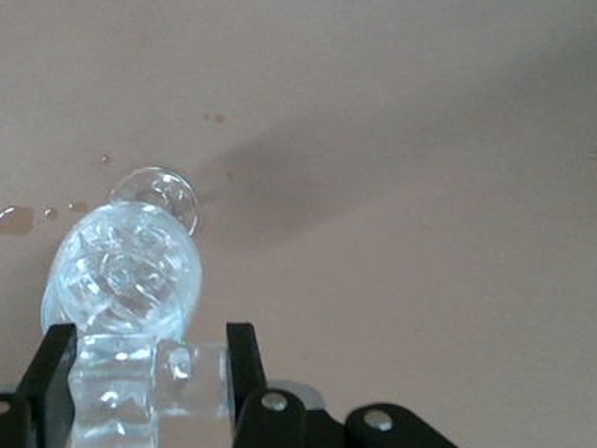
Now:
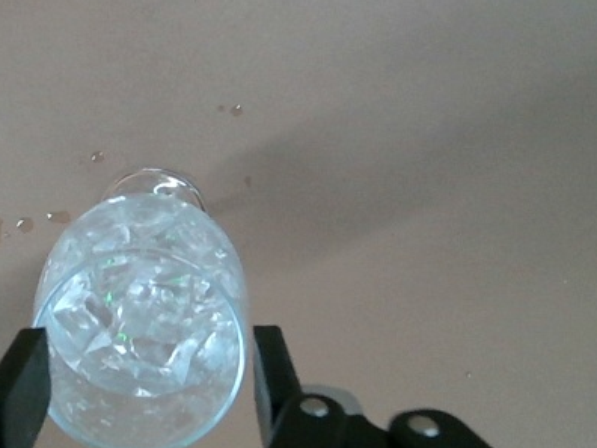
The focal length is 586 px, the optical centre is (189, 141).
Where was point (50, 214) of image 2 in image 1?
[71, 205]
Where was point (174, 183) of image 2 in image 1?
[168, 179]
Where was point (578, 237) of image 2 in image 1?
[515, 219]
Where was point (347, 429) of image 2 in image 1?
on the gripper
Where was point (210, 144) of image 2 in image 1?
[198, 146]
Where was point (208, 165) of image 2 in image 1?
[197, 163]
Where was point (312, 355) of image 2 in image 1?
[287, 316]
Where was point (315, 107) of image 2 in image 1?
[285, 114]
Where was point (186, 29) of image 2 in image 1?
[175, 52]
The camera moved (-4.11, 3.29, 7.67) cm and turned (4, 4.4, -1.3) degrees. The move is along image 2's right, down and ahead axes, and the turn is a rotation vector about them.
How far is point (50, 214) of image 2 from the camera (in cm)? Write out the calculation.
Match in image 1: (71, 205)
Lens distortion: small
Corrected for the turn = (71, 205) rotated by (-4, -4.4, 1.3) degrees = (20, 245)
Disparity in y = 245 - 214 = 31 px
Pixels from centre = 245 - 141 = 104 px
Depth = (focal length × move down - pixels from centre × move ahead) / disparity = (586 × 3.29 - 104 × 7.67) / 31 = (1927.94 - 797.68) / 31 = 1130.26 / 31 = 36.5 cm
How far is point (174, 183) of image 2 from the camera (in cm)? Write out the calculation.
Match in image 1: (168, 179)
Lens distortion: small
Corrected for the turn = (168, 179) rotated by (-4, -4.4, 1.3) degrees = (121, 220)
Disparity in x = 121 - 174 = -53 px
Pixels from centre = 121 - 189 = -68 px
Depth = (focal length × move right - pixels from centre × move ahead) / disparity = (586 × (-4.11) - (-68) × 7.67) / (-53) = (-2408.46 - (-521.56)) / (-53) = -1886.9 / (-53) = 35.6 cm
